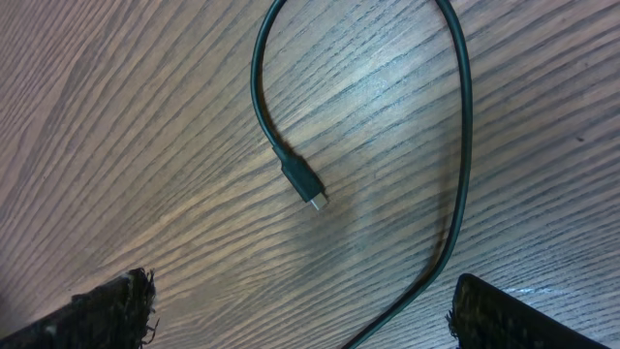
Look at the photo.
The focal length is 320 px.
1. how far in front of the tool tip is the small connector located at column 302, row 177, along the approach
About 3.2 in
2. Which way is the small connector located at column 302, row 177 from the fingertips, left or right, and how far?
0.1 in left
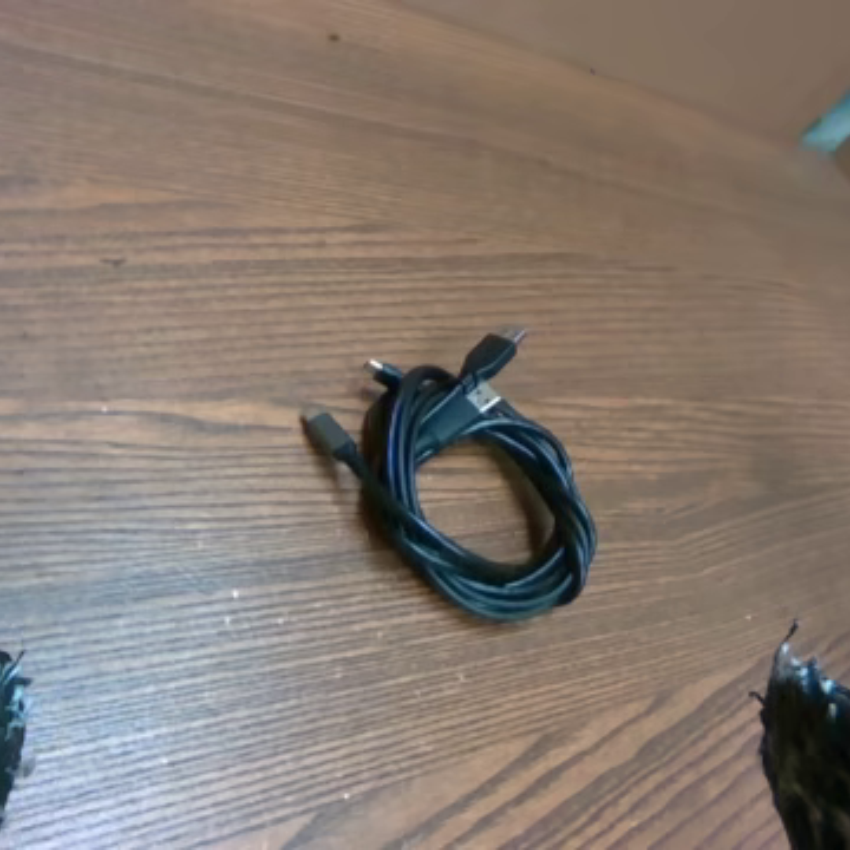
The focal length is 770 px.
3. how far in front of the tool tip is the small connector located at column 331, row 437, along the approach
About 9.0 in
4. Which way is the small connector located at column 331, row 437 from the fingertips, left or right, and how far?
1.2 in left
